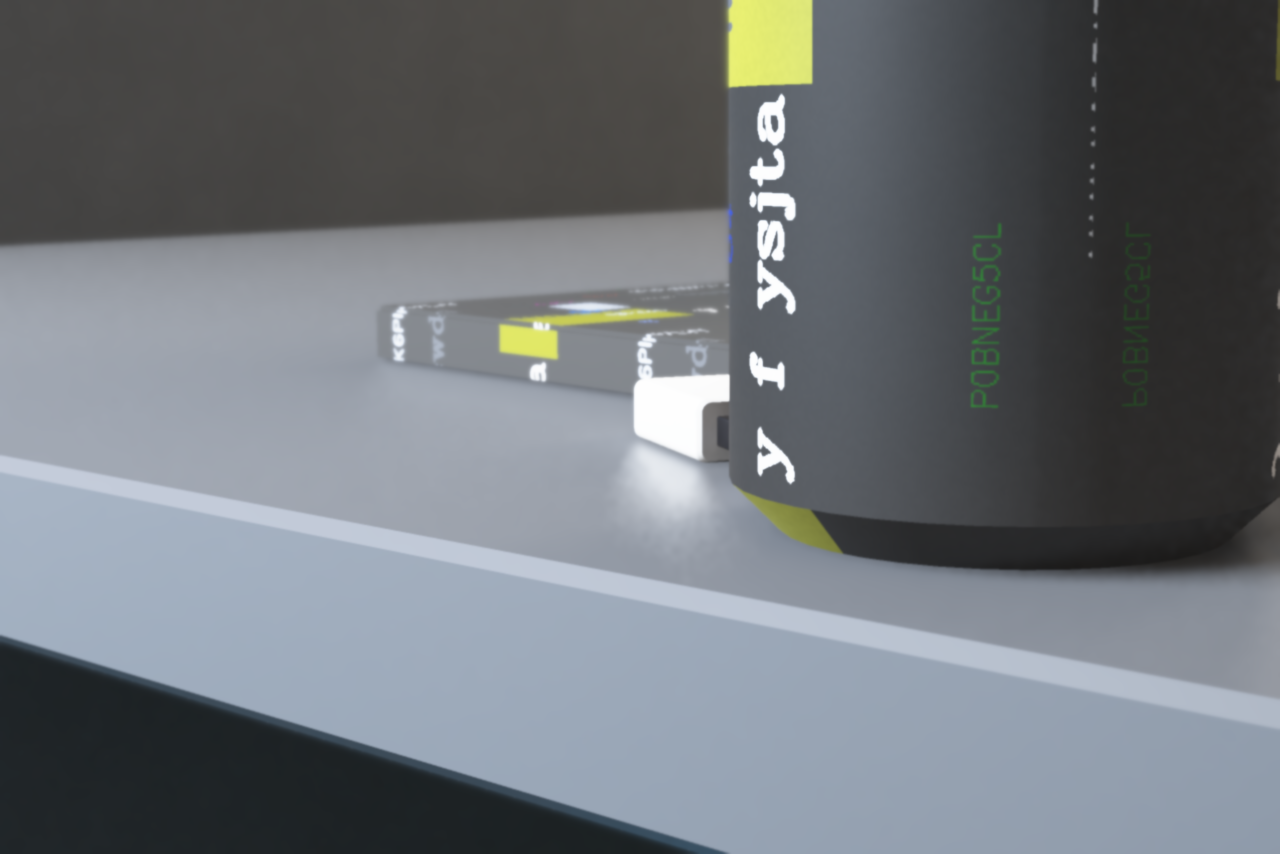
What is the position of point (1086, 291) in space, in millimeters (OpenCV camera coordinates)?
(47, -14, 230)

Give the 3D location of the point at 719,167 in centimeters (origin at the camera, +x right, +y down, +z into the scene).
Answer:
(4.5, -14.8, 123.3)

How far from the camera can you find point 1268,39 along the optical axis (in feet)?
0.776

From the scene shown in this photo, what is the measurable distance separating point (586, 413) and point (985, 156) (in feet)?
0.503

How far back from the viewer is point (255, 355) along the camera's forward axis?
0.471 meters

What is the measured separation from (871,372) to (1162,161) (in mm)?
38

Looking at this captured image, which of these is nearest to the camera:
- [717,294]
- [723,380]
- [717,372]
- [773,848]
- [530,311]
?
[773,848]

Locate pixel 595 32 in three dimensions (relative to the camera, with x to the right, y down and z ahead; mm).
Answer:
(-24, -210, 1152)

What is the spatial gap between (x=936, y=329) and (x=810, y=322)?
1.6 cm

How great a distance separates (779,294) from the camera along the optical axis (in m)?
0.245

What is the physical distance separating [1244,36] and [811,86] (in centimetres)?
4.7

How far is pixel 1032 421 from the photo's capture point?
23.1cm

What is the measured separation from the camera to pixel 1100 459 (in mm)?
232

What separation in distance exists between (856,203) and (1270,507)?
0.260 feet

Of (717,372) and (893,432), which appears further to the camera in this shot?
(717,372)

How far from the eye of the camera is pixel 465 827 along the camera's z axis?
1.136m

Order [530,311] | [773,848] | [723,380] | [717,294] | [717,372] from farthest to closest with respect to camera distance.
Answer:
[717,294]
[530,311]
[717,372]
[723,380]
[773,848]

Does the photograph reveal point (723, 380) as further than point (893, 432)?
Yes

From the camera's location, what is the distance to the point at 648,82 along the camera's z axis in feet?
3.887

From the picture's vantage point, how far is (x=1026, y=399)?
0.231 metres

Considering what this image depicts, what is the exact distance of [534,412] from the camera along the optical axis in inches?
14.74

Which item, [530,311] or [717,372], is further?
[530,311]
